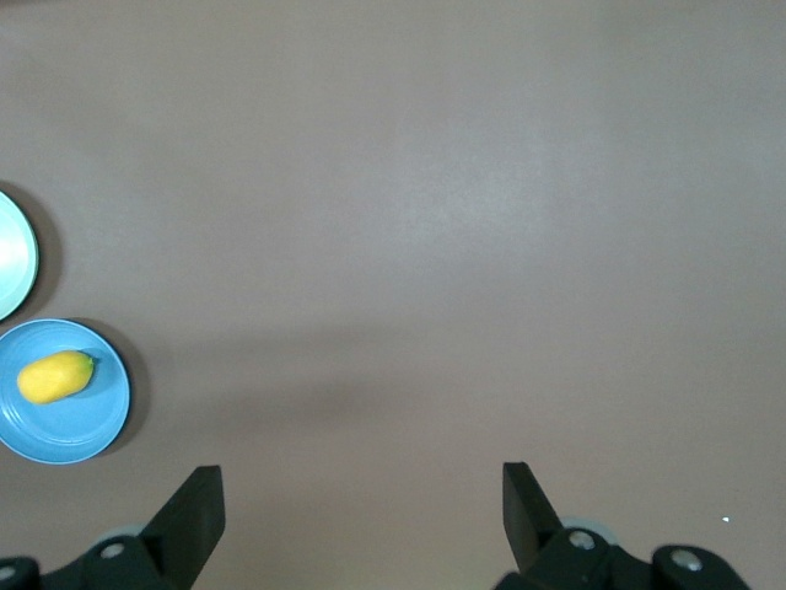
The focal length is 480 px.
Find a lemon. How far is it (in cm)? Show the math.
Position in the image: (62, 374)
Edges: (49, 356), (64, 395)
Apparent size = sqrt((64 - 49)^2 + (395 - 356)^2) = 42 px
Actual size ≈ 5.3 cm
Depth = focal length * actual size / apparent size = 480 * 5.3 / 42 = 60.6 cm
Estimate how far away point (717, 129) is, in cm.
60.9
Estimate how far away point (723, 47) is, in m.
0.599
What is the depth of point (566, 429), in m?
0.646
